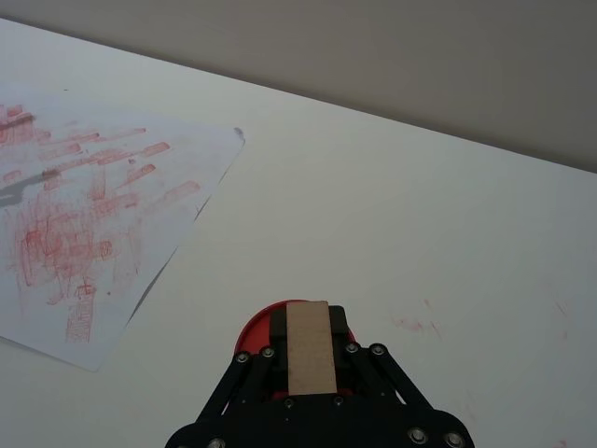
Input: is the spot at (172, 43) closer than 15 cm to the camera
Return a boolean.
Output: false
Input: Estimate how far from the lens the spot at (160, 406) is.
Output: about 18.8 cm
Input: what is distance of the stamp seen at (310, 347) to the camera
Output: about 14.0 cm
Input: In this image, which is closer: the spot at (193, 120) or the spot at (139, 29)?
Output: the spot at (193, 120)
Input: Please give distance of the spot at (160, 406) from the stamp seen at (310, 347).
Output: about 10.2 cm
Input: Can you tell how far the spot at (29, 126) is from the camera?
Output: about 30.0 cm
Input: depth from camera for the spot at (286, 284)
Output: about 22.6 cm
